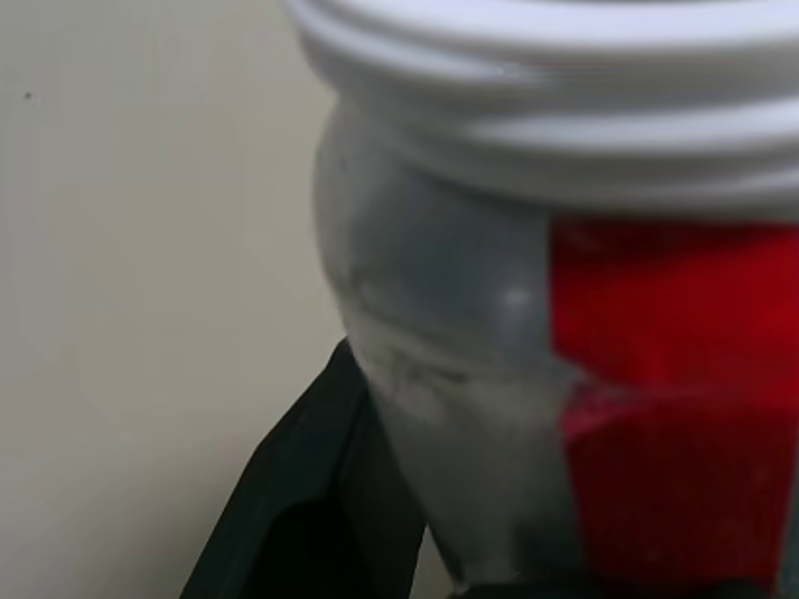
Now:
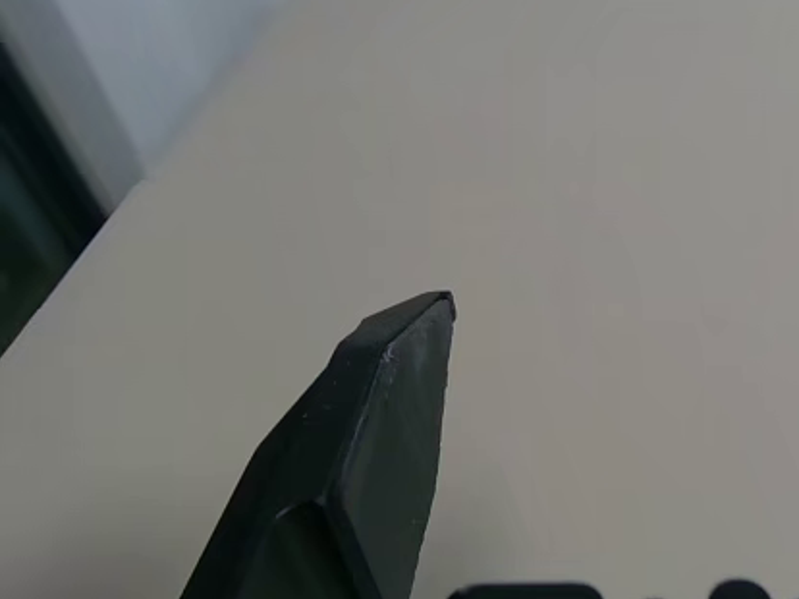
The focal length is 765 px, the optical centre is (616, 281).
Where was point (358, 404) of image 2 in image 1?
on the gripper
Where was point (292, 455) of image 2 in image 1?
on the gripper
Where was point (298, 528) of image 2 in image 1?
on the gripper
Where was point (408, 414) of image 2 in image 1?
on the gripper
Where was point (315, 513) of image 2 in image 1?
on the gripper
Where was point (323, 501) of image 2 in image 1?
on the gripper
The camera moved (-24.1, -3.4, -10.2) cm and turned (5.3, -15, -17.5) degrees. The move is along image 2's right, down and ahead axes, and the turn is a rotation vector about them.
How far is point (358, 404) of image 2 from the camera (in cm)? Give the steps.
Match in image 1: it moves with the camera, so can't triangulate
Depth ≈ 9.0 cm
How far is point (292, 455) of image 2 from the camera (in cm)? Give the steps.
Match in image 1: it moves with the camera, so can't triangulate
Depth ≈ 8.3 cm
